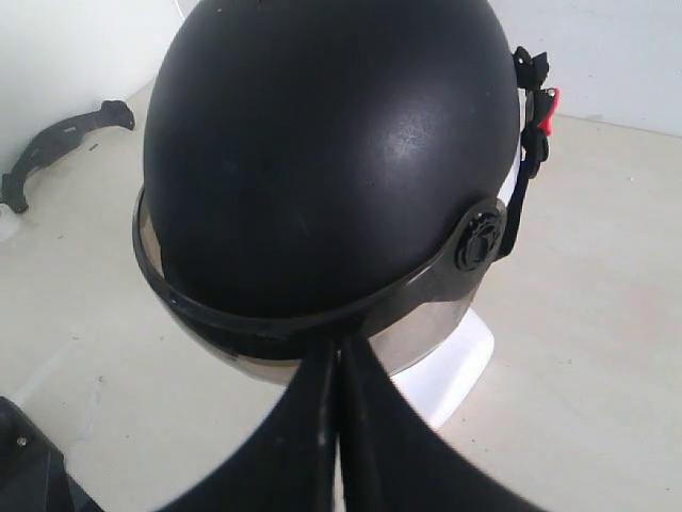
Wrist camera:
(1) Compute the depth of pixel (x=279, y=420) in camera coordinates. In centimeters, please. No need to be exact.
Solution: 8 cm
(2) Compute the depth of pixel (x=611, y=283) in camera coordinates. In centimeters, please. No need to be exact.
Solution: 55 cm
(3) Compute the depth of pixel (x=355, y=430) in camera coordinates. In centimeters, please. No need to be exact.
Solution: 8 cm
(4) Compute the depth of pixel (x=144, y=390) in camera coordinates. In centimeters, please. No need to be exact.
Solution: 60 cm
